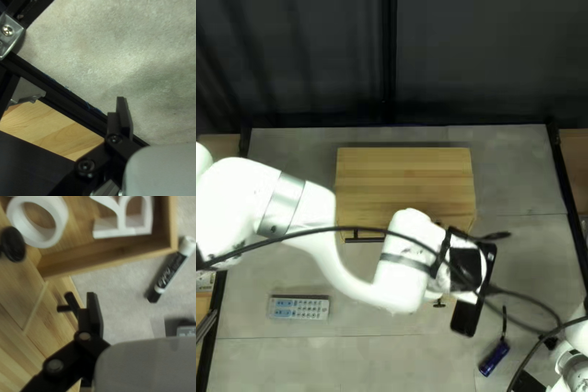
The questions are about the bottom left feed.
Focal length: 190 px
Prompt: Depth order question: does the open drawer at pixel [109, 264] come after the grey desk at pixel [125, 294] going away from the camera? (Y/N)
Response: N

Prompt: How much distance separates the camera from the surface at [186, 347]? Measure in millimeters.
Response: Estimated at 85 millimeters.

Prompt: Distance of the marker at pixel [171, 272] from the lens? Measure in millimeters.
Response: Maybe 296 millimeters.

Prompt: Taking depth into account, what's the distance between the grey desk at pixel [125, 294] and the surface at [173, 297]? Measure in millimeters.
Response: Best guess: 81 millimeters.

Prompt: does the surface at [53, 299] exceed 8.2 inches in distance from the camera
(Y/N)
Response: Y

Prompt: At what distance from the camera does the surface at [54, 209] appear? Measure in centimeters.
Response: It's about 21.1 centimeters away.

